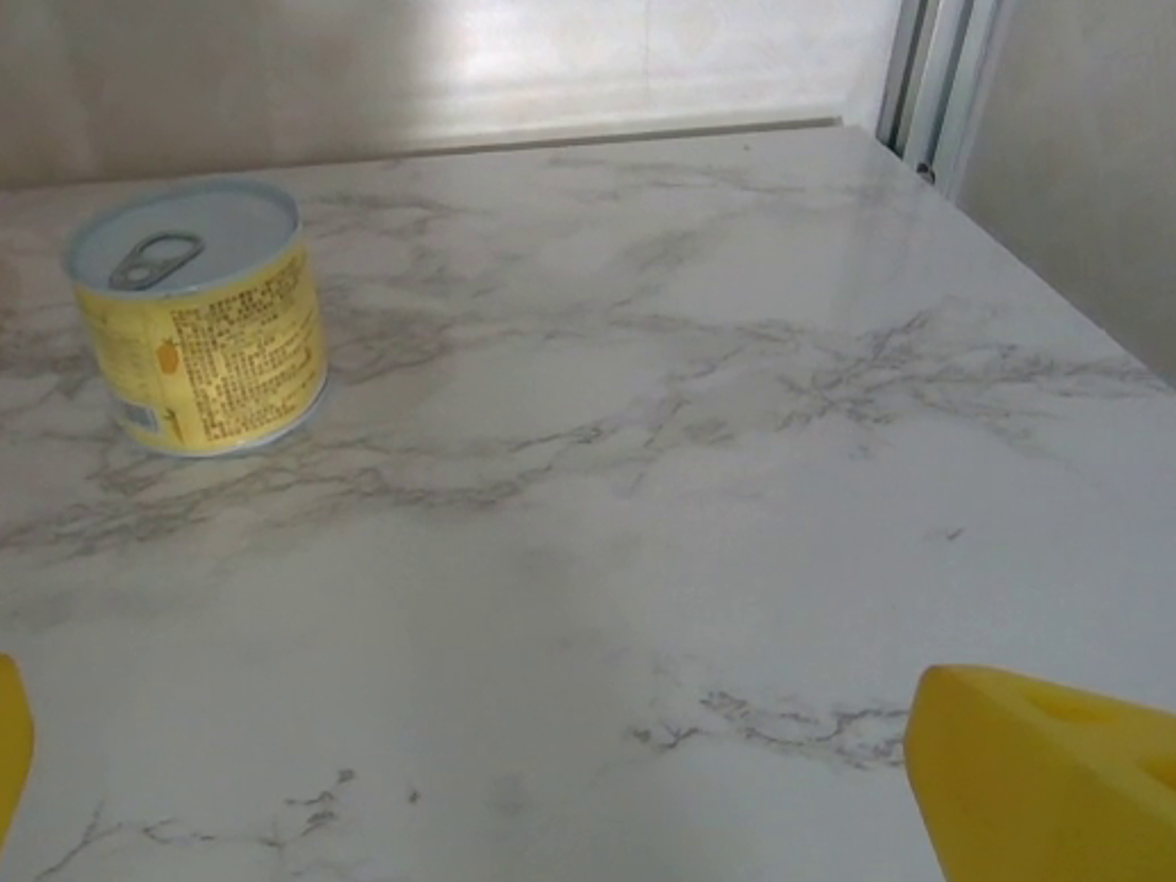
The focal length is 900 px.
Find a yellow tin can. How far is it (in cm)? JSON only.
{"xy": [196, 317], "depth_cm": 25.7}
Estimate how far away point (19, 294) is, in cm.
37.7
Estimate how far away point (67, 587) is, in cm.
24.5
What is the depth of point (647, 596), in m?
0.233
